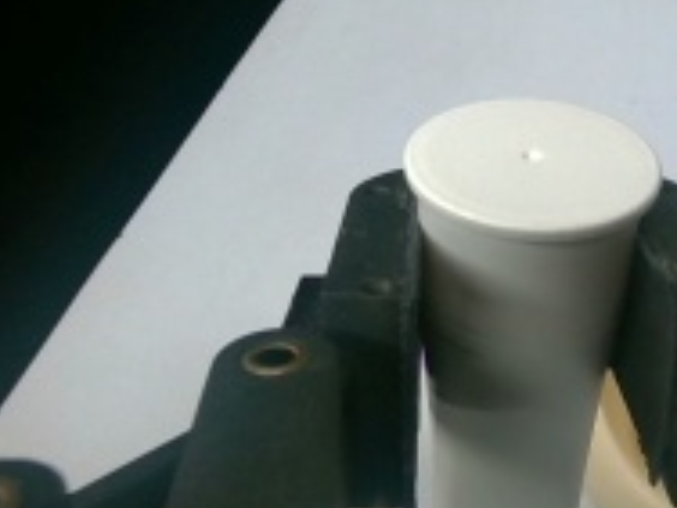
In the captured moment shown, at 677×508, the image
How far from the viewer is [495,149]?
9.3cm

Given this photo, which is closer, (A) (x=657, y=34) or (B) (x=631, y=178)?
(B) (x=631, y=178)

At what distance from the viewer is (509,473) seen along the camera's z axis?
0.109 metres

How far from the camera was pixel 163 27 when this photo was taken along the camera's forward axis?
858 mm

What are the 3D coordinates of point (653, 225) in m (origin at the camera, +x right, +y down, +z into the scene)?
(0.036, -0.003, 0.085)

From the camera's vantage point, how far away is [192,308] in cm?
45.0

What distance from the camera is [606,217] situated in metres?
0.080

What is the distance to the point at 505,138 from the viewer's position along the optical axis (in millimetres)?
95

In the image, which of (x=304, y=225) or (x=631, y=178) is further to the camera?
(x=304, y=225)

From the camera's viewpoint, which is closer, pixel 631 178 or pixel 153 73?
pixel 631 178

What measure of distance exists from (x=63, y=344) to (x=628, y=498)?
1.389ft

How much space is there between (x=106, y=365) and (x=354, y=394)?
418 millimetres

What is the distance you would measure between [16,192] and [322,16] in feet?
1.133

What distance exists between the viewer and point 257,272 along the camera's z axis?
16.94 inches

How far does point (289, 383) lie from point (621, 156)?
47mm

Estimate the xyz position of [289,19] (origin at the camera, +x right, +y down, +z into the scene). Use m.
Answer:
(-0.034, -0.168, 0.559)

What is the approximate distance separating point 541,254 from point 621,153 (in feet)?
0.061

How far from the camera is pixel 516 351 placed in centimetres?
9.0

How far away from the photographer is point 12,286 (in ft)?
2.353

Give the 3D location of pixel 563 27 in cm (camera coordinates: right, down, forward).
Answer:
(11.4, -11.5, 37.8)

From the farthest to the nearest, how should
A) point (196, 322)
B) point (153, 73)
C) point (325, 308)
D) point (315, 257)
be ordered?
point (153, 73) → point (196, 322) → point (315, 257) → point (325, 308)

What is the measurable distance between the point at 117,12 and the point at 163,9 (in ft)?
0.201

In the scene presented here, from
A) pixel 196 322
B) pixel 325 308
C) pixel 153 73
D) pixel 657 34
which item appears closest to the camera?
pixel 325 308
